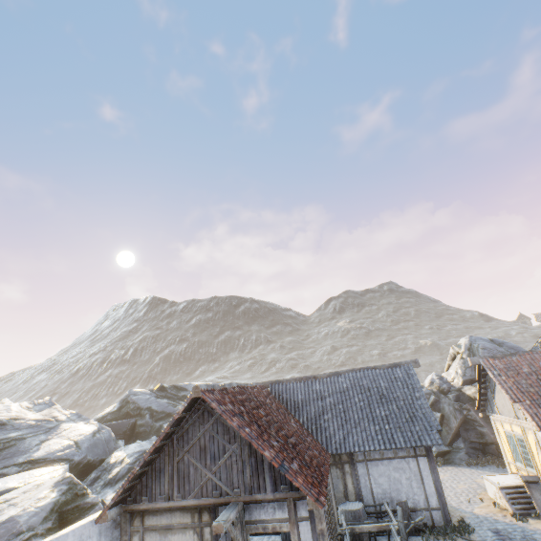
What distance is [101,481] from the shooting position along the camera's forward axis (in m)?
16.8

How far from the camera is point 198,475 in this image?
845 centimetres

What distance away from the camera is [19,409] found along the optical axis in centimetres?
2098

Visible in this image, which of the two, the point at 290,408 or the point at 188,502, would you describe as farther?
the point at 290,408

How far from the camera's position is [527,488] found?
39.4 feet

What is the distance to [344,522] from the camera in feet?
34.0

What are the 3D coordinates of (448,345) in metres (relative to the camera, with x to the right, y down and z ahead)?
(43.79, 18.93, 74.94)

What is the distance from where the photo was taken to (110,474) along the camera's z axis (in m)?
17.1

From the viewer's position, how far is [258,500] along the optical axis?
7.91 m

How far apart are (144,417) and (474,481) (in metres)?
23.1

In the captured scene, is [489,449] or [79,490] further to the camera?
[489,449]

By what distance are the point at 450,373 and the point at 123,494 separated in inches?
882

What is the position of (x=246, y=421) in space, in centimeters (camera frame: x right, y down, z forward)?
(-70, 438, 862)

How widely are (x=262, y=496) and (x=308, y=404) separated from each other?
21.5 feet

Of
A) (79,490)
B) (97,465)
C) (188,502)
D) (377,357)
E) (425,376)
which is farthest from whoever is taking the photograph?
(377,357)

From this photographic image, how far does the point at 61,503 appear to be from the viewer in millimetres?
11017

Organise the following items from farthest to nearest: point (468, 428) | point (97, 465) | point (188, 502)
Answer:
point (468, 428)
point (97, 465)
point (188, 502)

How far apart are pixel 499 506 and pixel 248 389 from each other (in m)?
11.2

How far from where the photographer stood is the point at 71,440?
1835 cm

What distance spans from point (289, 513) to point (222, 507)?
188 centimetres

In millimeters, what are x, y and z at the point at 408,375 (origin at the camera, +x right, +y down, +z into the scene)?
(6446, 4978, 14192)

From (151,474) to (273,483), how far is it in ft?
11.8

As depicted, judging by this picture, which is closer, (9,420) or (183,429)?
(183,429)
